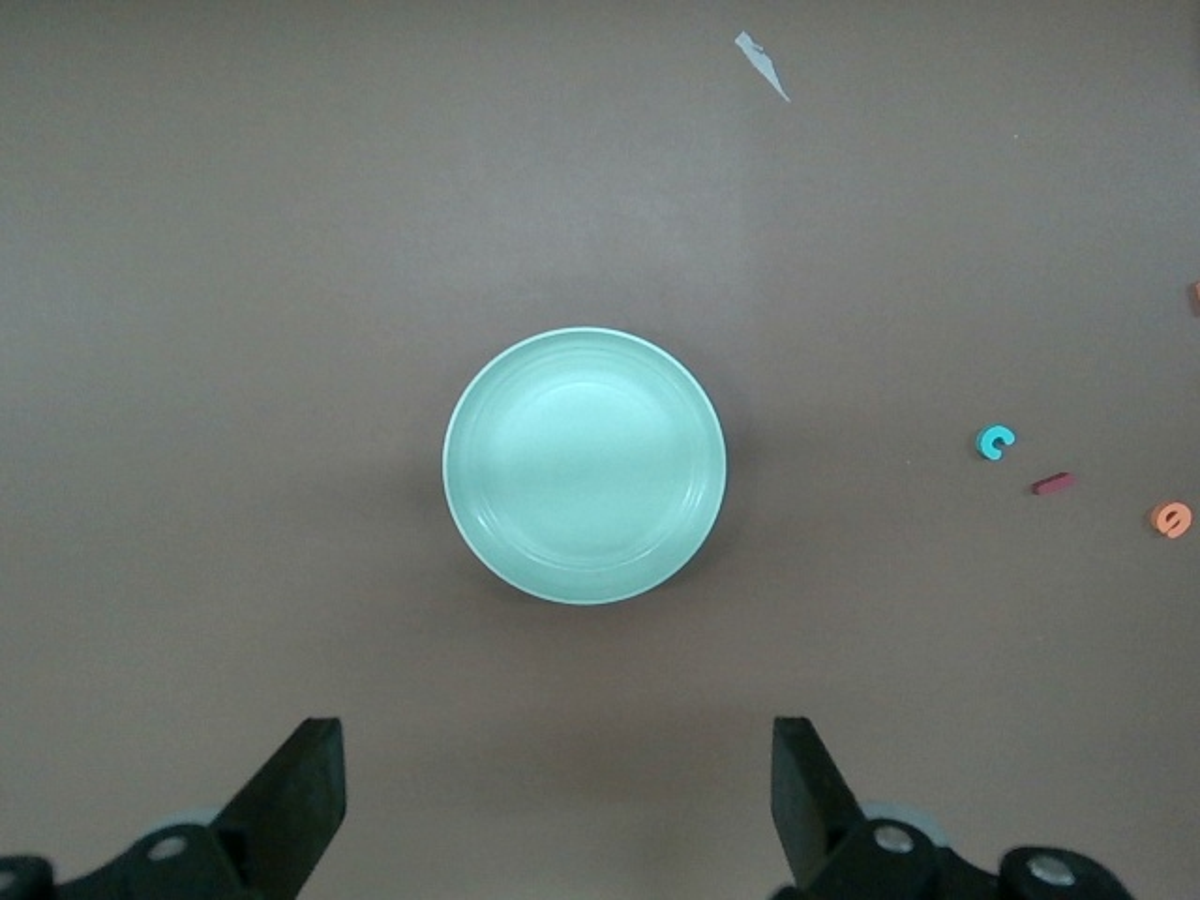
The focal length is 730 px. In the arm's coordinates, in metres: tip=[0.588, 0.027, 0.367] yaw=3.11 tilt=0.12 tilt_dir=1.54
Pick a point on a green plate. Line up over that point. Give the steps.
Green plate: at (585, 449)
Spot straight below the gripper: (591, 439)
Gap right in the image: about -0.004 m
Gap up in the image: about -0.007 m
Image right, in the arm's axes = (cos(yaw), sin(yaw)) = (cos(3.11), sin(3.11)) = (-1.000, 0.032)
Image up, in the arm's axes = (-sin(yaw), cos(yaw)) = (-0.032, -1.000)
Move = gap right * image right + gap up * image up = -0.004 * (-1.000, 0.032) + (-0.007) * (-0.032, -1.000) = (0.004, 0.007) m
New position = tip + move = (0.588, 0.027) + (0.004, 0.007) = (0.592, 0.034) m
Distance to move = sqrt(0.004^2 + 0.007^2) = 0.008 m
Lined up already (within 0.02 m)? 0.008 < 0.02, so yes
